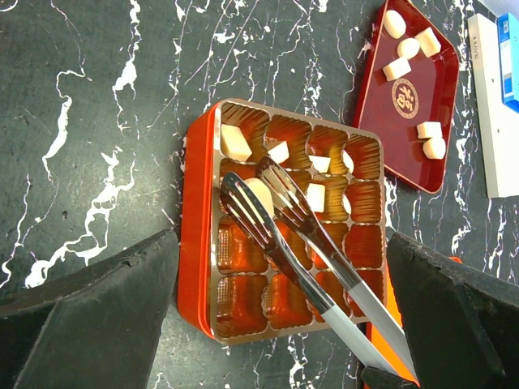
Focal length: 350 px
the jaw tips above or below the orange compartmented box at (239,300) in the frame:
above
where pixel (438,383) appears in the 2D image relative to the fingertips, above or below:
below
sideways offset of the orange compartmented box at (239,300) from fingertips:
3.8 centimeters to the left
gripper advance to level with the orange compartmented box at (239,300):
4.1 centimeters
